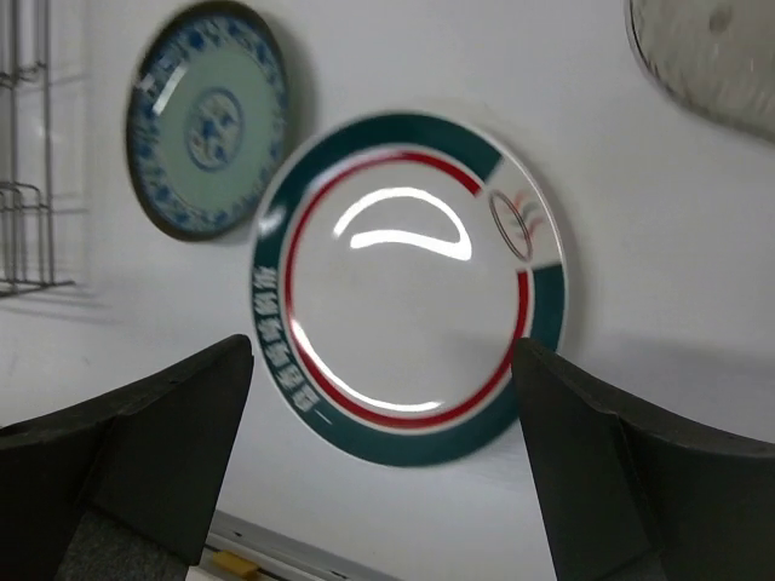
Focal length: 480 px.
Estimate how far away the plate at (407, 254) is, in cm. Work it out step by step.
Actual size ≈ 17.2 cm
Opposite edges: (408, 111), (408, 465)
Size in the image = 465 - 111 = 354 px
Depth = focal length × actual size / size in the image = 480 × 17.2 / 354 = 23.3 cm
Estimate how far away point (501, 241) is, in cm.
21.8
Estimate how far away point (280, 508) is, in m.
0.295
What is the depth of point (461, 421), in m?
0.225
